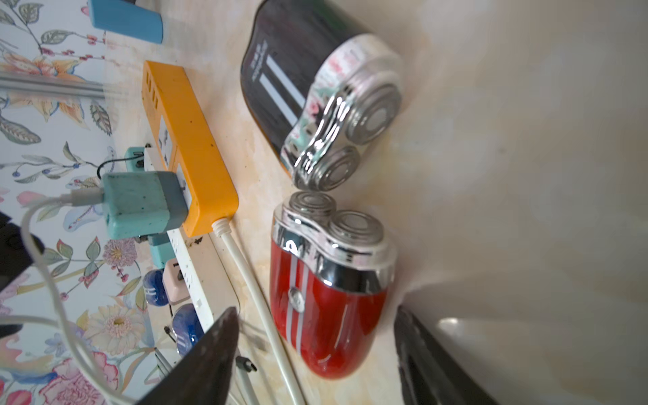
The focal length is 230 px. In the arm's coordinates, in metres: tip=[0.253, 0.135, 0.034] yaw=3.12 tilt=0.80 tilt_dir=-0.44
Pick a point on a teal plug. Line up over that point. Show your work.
Teal plug: pixel (145, 206)
Where the gripper would land: (317, 323)
Error right in the image ≈ -0.137 m
Error up in the image ≈ 0.031 m
Image right, in the arm's axes = (cos(yaw), sin(yaw)) = (cos(3.12), sin(3.12)) = (-1.000, 0.022)
Image up, in the arm's axes = (-sin(yaw), cos(yaw)) = (-0.022, -1.000)
Move = error right × image right + error up × image up = -0.137 × (-1.000, 0.022) + 0.031 × (-0.022, -1.000) = (0.136, -0.034) m
Target = tip + move = (0.253, 0.135) + (0.136, -0.034) = (0.389, 0.101) m
Distance to move = √(0.136² + (-0.034)²) = 0.140 m
Lined up before the move (within 0.02 m)? 0.140 ≥ 0.02, so no
